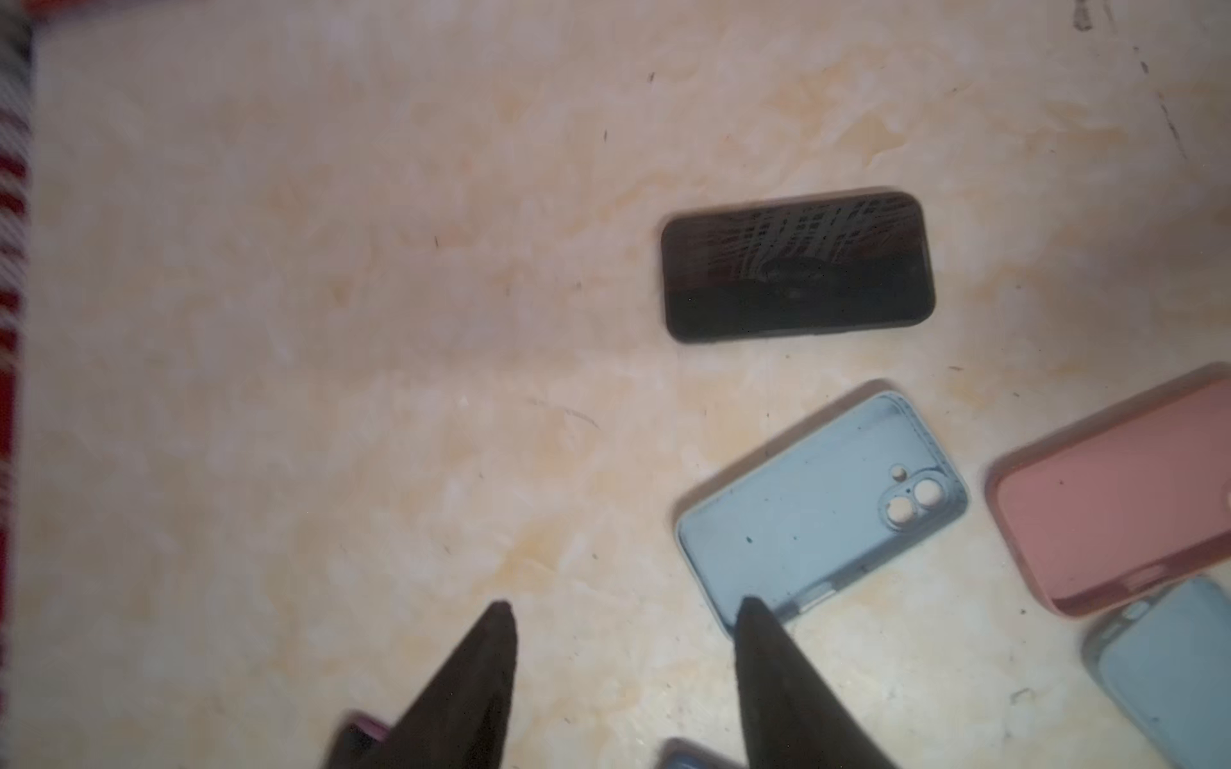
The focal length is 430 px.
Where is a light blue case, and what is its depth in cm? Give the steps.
Location: (797, 530)
Opposite edges: (702, 589), (936, 442)
Size in the image = sqrt((936 - 702)**2 + (589 - 442)**2) = 276 px
True size ~ 15.2 cm
Distance from the camera = focal length * true size / size in the image = 430 * 15.2 / 276 = 23.7 cm
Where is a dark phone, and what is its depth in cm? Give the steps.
Location: (810, 265)
Opposite edges: (663, 279), (928, 255)
Size in the image = sqrt((928 - 663)**2 + (279 - 255)**2) = 266 px
True size ~ 14.8 cm
Distance from the camera = focal length * true size / size in the image = 430 * 14.8 / 266 = 23.9 cm
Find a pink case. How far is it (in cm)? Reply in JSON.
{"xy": [1109, 503], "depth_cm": 22.8}
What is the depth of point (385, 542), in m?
0.266
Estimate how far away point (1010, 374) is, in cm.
24.3
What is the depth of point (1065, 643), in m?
0.226
